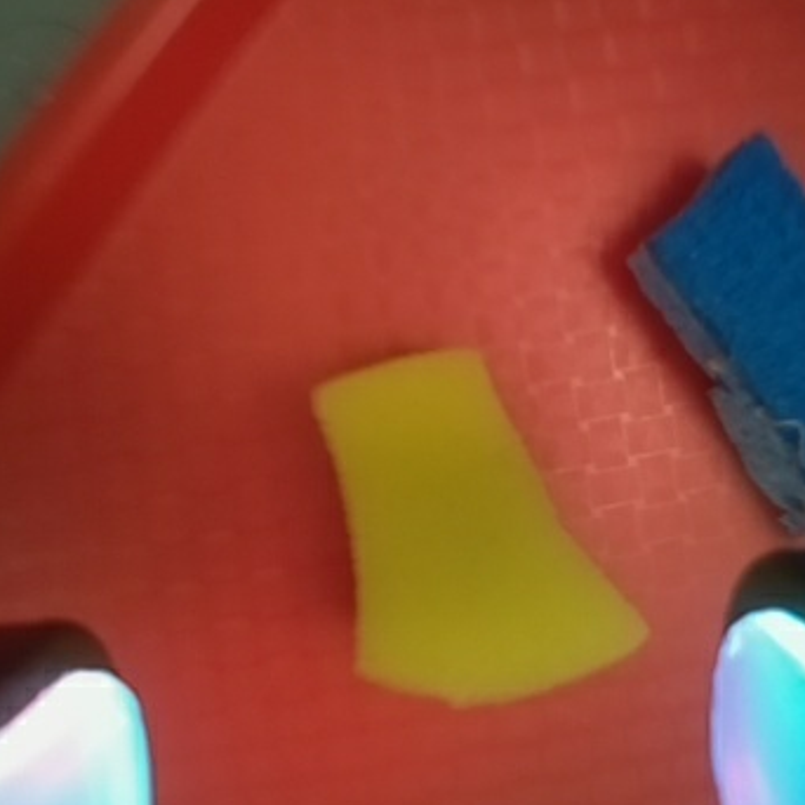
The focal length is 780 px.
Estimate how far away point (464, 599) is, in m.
0.110
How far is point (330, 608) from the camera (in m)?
0.136
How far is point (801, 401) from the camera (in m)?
0.124
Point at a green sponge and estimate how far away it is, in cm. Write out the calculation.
Position in the image: (460, 533)
Endpoints: (411, 355), (517, 697)
Apparent size = sqrt((517 - 411)^2 + (697 - 355)^2) = 358 px
Physical size ≈ 5.1 cm
Depth = focal length * physical size / apparent size = 780 * 5.1 / 358 = 11.1 cm
